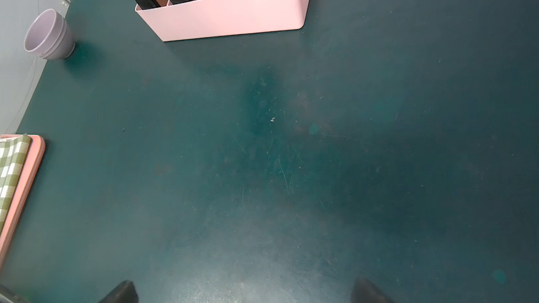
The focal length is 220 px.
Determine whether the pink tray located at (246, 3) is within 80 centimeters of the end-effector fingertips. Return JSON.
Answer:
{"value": true}
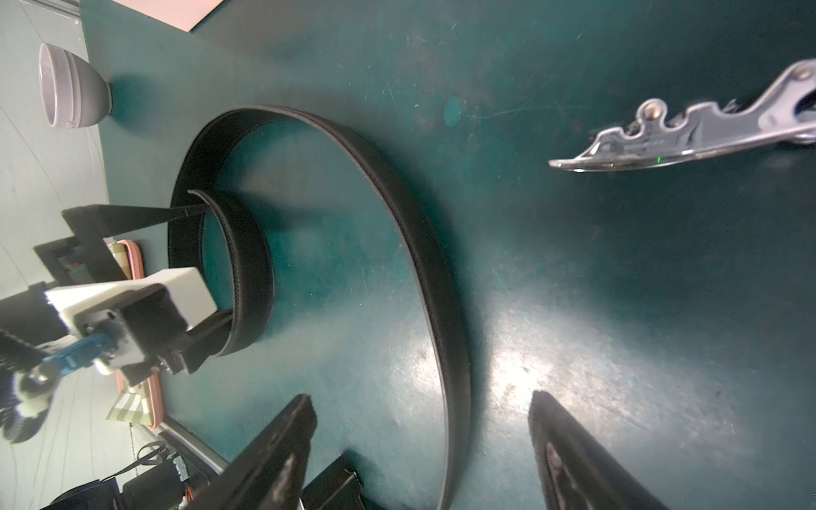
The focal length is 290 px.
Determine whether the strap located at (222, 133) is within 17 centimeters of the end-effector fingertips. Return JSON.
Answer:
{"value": false}
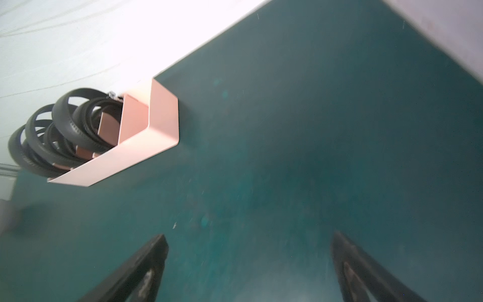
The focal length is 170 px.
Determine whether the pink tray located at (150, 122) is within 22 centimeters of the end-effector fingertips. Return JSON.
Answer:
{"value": false}
